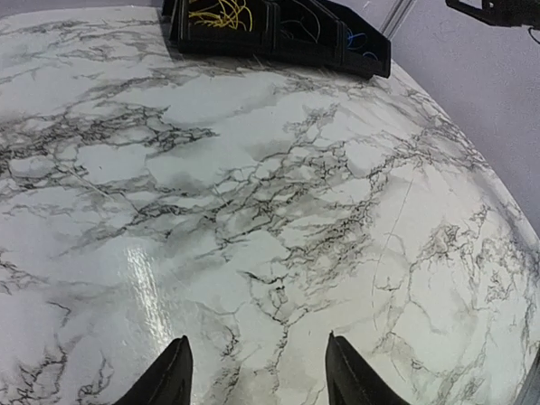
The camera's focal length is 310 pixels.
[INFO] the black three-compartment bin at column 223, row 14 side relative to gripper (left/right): left
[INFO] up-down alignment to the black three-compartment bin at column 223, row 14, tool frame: up by 0.159 meters
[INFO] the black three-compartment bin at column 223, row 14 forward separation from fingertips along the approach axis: 0.378 meters
